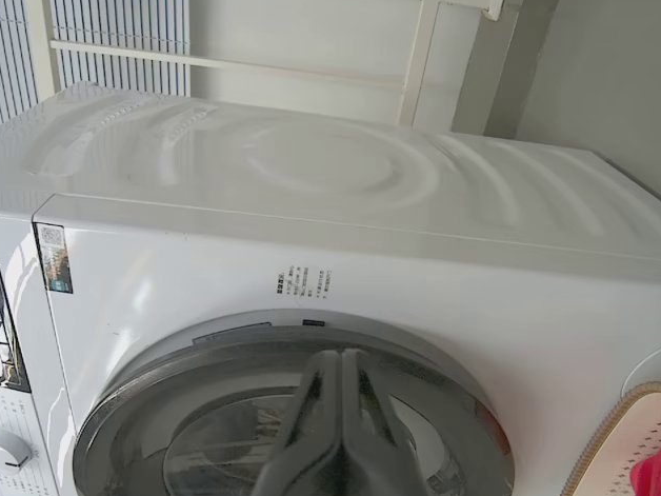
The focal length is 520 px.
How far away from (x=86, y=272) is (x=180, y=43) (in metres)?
0.881

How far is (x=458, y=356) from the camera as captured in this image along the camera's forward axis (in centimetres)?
48.4

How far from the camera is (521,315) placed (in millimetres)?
462

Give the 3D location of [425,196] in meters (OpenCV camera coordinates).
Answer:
(0.096, -0.053, 0.542)

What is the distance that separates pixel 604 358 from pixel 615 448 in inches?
4.48

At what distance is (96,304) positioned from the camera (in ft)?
1.490

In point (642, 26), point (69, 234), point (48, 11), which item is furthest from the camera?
point (48, 11)

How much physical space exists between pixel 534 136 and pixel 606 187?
1.464 ft

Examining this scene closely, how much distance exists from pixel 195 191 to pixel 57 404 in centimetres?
27.1

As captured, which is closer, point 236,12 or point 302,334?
point 302,334

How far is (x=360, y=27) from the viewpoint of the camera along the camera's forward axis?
3.783 ft

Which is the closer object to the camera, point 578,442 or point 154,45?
point 578,442

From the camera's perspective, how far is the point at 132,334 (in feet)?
1.530

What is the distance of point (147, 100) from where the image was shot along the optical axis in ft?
2.356

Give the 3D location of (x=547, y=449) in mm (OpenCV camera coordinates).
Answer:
(234, 219, 551)

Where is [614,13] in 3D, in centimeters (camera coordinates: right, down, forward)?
(43.4, -36.2, 81.5)

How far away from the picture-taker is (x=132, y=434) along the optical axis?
0.487 m

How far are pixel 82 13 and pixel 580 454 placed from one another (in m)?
1.251

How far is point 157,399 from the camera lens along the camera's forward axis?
0.458 metres

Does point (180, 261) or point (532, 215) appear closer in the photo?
point (180, 261)

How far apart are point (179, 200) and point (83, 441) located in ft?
0.834

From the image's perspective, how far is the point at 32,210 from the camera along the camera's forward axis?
42.8 cm

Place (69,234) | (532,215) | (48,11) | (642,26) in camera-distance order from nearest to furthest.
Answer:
(69,234) → (532,215) → (642,26) → (48,11)
